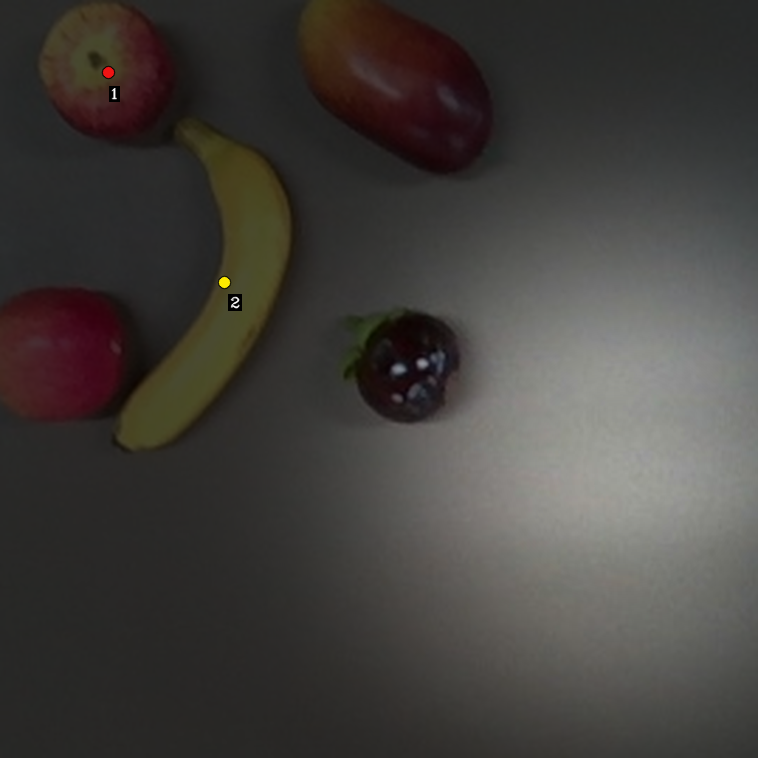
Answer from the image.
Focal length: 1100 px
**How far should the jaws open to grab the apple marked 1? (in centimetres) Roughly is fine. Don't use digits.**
seven centimetres

